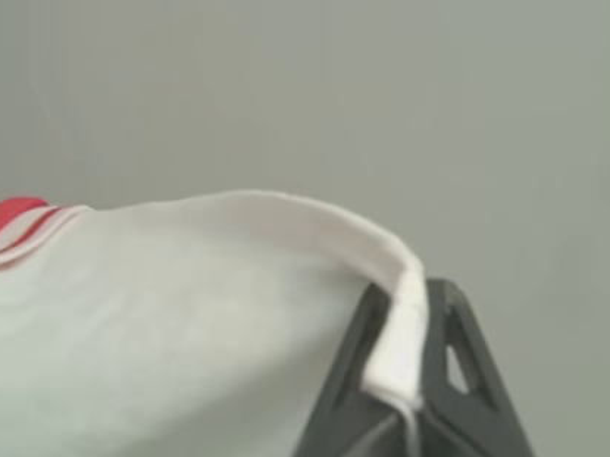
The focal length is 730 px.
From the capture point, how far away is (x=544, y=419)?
0.346 metres

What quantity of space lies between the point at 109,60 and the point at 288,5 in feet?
0.256

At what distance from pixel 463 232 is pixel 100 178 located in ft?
0.532

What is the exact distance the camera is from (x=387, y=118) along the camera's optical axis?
0.309m

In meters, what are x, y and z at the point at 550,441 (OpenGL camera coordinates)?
(0.122, -0.106, -0.348)

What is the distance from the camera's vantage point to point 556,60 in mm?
296

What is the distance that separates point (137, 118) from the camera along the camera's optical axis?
0.314 meters

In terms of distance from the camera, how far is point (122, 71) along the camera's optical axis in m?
0.311

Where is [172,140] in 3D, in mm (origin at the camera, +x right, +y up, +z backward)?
(-55, 37, -314)

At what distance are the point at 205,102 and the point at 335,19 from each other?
0.065m

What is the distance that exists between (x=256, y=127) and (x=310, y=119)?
0.077 feet

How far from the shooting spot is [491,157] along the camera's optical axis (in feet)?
1.013

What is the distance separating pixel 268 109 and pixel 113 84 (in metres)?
0.064

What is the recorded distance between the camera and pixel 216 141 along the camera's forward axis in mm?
313

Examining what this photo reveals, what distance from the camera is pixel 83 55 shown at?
312 mm

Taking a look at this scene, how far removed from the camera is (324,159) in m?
0.316

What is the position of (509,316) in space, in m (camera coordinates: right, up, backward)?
(0.097, -0.042, -0.334)
